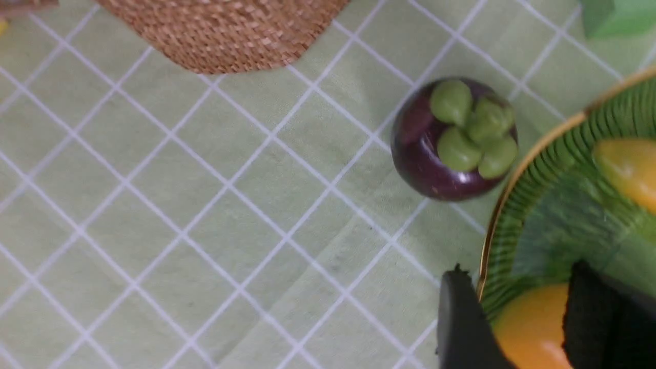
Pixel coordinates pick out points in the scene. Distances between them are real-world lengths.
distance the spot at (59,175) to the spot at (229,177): 11.0 centimeters
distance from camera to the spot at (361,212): 28.5 centimeters
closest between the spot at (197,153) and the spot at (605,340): The spot at (605,340)
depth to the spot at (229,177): 29.2 centimeters
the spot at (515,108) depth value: 28.5 centimeters
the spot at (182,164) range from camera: 29.4 centimeters
